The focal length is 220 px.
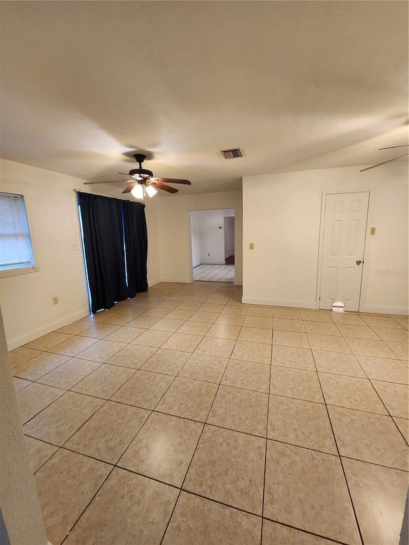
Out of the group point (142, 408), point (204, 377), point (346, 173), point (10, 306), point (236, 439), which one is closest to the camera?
point (236, 439)

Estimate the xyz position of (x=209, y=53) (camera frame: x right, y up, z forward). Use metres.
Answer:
(0.03, 1.24, 1.27)

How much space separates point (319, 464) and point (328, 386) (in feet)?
2.74

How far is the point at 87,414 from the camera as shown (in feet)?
6.13

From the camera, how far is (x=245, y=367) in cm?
244

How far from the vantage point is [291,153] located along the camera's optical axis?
291 cm

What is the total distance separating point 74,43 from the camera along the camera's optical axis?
3.87 feet

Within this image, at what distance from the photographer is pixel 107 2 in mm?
972

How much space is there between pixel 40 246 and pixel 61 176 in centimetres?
118

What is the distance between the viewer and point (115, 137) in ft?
7.38

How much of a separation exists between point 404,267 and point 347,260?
2.69ft

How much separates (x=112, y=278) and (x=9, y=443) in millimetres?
3998

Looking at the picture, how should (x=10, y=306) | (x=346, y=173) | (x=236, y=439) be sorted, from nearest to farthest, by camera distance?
(x=236, y=439) → (x=10, y=306) → (x=346, y=173)

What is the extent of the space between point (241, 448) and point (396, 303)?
12.4 feet

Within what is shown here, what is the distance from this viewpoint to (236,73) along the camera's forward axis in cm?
142

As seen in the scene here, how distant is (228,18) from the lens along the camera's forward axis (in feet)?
3.47

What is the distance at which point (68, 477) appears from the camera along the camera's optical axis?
1.39m

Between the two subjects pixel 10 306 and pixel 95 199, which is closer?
pixel 10 306

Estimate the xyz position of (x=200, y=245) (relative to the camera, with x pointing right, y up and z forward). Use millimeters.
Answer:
(-154, 1206, 9820)

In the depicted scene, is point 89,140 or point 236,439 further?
point 89,140

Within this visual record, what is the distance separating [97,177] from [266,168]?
2.88 m

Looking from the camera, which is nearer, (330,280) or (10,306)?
(10,306)

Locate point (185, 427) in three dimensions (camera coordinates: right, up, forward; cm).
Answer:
(-15, -119, 172)
